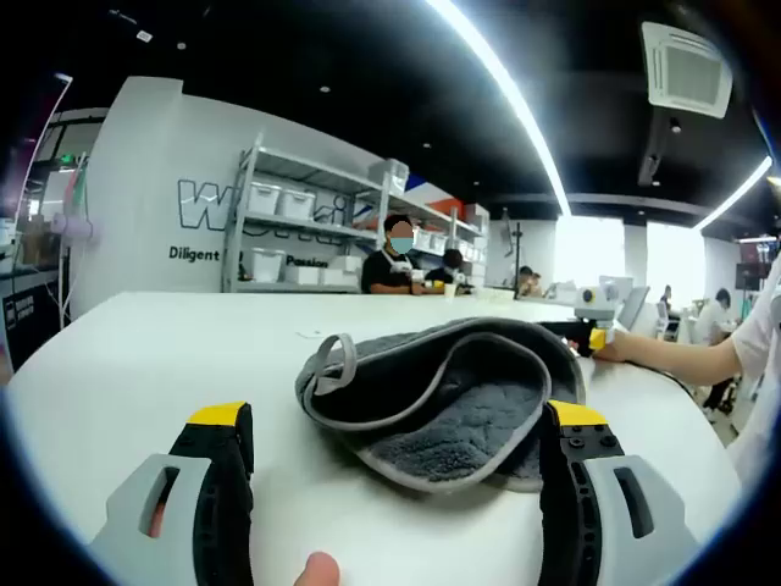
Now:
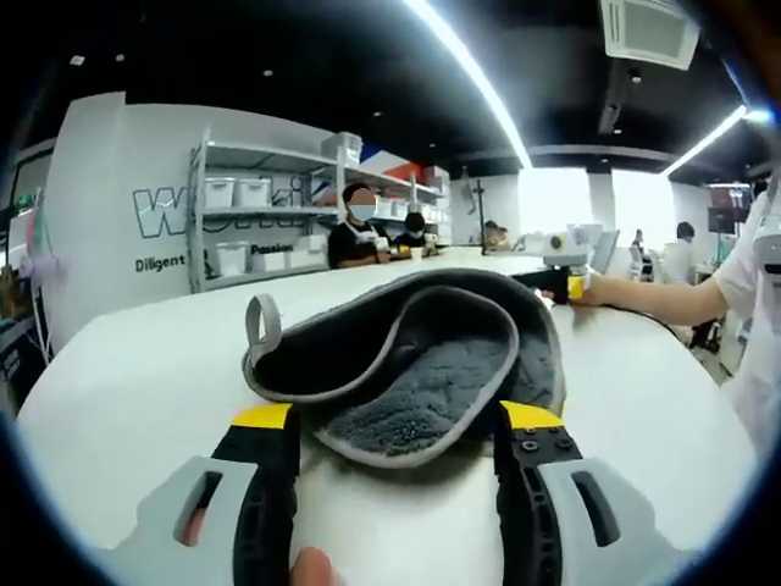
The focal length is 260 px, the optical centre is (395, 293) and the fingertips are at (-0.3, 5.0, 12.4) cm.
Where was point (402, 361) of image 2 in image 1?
[445, 398]
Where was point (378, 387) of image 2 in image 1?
[423, 419]
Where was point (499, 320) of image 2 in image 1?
[535, 369]
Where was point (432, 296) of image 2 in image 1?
[478, 341]
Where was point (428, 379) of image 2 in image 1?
[470, 416]
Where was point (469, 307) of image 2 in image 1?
[509, 354]
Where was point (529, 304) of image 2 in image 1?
[562, 357]
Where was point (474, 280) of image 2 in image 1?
[517, 330]
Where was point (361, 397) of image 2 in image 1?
[407, 426]
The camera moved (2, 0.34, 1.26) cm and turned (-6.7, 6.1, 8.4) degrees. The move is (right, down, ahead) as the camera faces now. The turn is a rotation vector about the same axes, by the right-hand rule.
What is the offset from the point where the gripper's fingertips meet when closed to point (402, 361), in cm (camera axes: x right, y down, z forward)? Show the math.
In image 1: (445, 398)
Lens distortion: too large to triangulate
Estimated depth ≈ 14.7 cm
Right of the camera ≈ 0.4 cm
Down from the camera ≈ 4.0 cm
From the fingertips = (right, down, depth) - fingertips = (0.4, 4.0, 14.7) - (-0.3, 5.0, 12.4) = (0.7, -1.0, 2.3) cm
Would closing now pinch that exact spot? no
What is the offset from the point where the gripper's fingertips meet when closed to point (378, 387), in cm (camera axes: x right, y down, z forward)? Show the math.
In image 1: (423, 419)
Lens distortion: too large to triangulate
Estimated depth ≈ 13.6 cm
Right of the camera ≈ -0.9 cm
Down from the camera ≈ 5.2 cm
From the fingertips = (right, down, depth) - fingertips = (-0.9, 5.2, 13.6) - (-0.3, 5.0, 12.4) = (-0.6, 0.2, 1.2) cm
Would closing now pinch that exact spot? maybe
